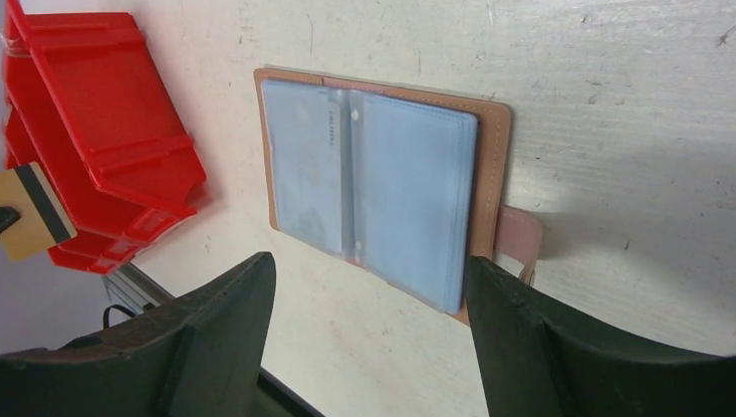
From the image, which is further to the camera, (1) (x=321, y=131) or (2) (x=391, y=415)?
(2) (x=391, y=415)

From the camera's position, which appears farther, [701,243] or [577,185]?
[577,185]

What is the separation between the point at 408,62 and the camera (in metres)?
0.187

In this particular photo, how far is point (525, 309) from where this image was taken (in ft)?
0.301

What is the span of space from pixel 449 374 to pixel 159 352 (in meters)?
0.195

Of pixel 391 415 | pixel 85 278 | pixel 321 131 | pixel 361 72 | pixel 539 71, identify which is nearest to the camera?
pixel 539 71

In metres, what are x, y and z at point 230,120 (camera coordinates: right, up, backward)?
(-0.094, 0.061, -0.301)

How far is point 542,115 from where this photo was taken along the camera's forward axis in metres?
0.155

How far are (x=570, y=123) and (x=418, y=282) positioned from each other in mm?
103

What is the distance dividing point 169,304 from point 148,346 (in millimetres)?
28

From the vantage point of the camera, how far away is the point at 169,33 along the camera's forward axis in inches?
12.60

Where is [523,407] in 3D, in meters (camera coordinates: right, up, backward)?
(0.033, -0.041, -0.090)

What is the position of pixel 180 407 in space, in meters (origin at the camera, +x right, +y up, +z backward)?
(-0.033, -0.035, -0.076)

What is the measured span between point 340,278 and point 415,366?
0.069 metres

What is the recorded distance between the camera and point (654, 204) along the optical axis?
0.140 meters

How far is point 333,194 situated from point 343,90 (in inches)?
2.20

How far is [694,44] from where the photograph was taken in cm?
11.9

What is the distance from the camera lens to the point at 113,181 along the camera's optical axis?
30.7cm

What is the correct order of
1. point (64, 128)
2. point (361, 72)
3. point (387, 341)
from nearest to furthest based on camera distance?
point (361, 72), point (387, 341), point (64, 128)

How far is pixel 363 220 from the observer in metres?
0.230

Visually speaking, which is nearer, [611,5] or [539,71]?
[611,5]

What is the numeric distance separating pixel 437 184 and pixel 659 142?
0.082 m

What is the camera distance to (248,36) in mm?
257
